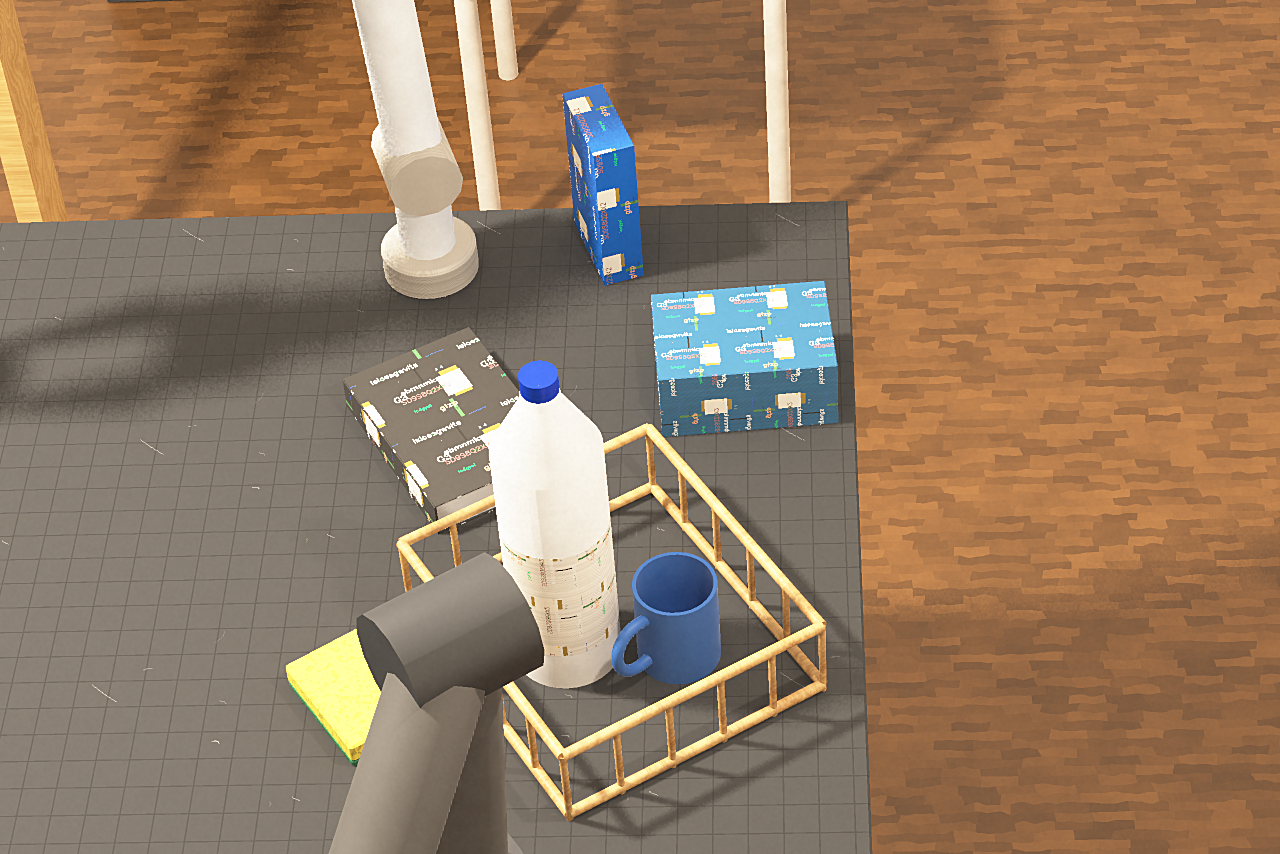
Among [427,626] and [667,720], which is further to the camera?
[667,720]

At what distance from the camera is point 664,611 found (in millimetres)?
2452

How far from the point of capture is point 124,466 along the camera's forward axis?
2.631 metres

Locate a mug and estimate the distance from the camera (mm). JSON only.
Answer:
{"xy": [672, 620], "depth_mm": 2365}

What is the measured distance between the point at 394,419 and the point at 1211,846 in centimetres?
114.2

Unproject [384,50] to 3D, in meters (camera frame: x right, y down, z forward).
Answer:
(-0.219, -0.323, 2.574)

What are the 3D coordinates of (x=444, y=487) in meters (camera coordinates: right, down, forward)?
(-0.166, 0.051, 2.544)

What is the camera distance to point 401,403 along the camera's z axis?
2619mm

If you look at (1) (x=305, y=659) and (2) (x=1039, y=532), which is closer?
(1) (x=305, y=659)

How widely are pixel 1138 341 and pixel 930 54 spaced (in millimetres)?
642

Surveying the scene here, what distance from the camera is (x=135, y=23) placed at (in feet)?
14.391

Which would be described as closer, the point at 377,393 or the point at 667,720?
the point at 667,720

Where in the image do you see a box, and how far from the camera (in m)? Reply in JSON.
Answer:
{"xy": [745, 358], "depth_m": 2.582}

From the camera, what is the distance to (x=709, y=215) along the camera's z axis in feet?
9.263

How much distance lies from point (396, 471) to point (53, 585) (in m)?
0.307

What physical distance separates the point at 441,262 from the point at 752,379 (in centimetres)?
34.4

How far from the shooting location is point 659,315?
262.6 centimetres

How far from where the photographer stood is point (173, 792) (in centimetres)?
237.1

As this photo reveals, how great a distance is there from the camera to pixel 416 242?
8.971 ft
